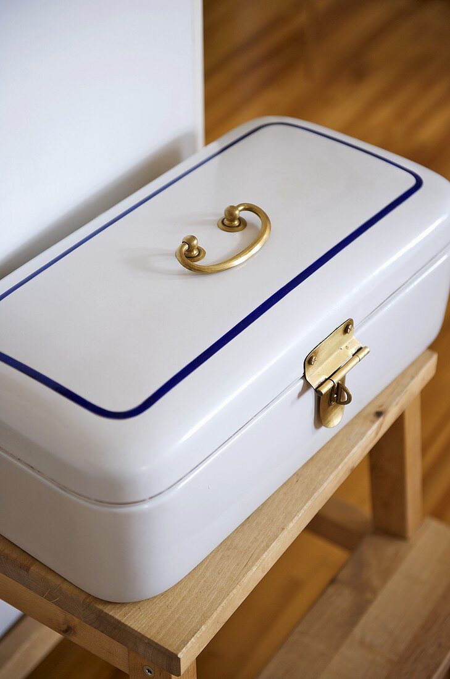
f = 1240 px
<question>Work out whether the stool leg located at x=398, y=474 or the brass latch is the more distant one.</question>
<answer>The stool leg</answer>
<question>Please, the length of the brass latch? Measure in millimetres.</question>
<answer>88 millimeters</answer>
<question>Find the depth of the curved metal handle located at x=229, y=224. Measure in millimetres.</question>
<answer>1018 millimeters</answer>
